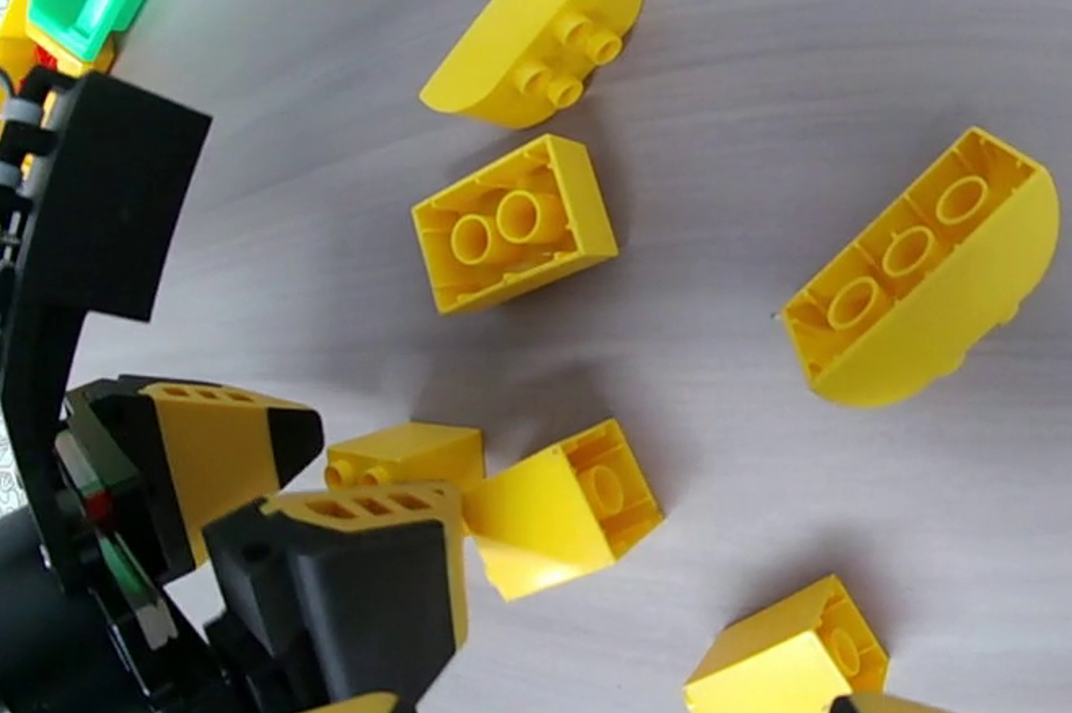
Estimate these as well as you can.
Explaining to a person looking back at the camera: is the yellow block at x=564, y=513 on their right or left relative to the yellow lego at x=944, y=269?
right
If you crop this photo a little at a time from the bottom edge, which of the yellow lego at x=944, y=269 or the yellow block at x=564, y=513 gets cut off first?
the yellow block
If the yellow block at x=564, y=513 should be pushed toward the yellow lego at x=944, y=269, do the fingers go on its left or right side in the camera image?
left
